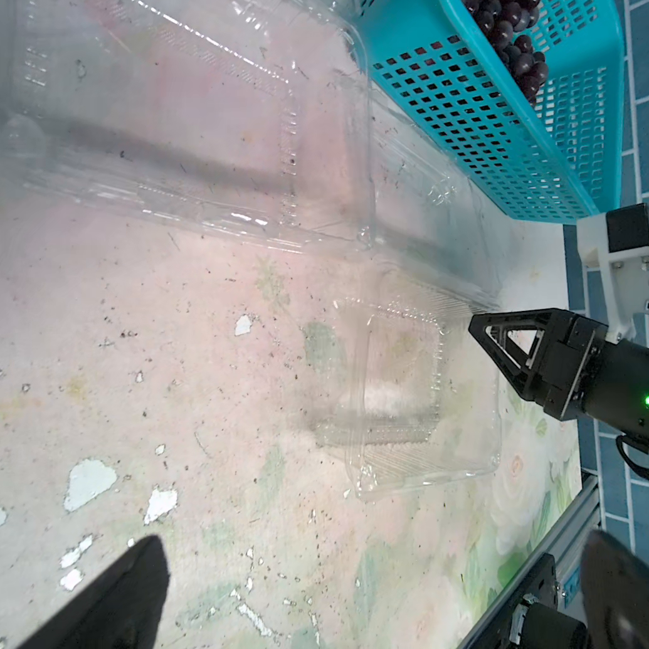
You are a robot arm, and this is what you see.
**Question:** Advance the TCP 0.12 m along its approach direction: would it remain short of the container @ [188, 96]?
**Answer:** yes

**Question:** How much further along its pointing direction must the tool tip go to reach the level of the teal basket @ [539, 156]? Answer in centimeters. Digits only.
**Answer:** 28.7

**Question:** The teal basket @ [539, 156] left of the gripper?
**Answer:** no

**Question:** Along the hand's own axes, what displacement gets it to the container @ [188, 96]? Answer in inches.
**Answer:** left 3.9, up 3.0, forward 7.3

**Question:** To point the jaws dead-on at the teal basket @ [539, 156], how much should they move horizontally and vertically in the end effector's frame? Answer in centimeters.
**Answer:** right 13.3, up 3.1

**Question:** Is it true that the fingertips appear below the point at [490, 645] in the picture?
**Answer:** no

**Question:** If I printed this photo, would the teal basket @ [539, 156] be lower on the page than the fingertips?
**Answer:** no

